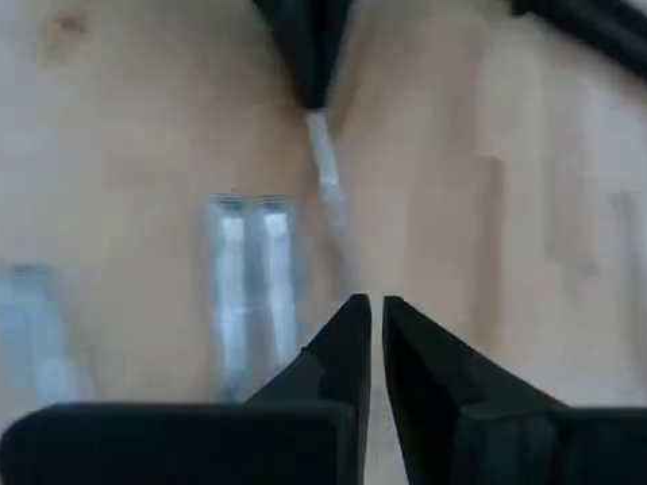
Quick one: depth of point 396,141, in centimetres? Around 24.2 centimetres.
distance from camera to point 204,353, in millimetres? Its depth is about 168 millimetres.
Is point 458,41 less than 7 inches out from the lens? No.
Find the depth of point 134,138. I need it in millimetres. Looks like 191 millimetres.
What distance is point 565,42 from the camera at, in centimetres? Close to 34.3 centimetres.
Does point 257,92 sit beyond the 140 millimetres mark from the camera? Yes.
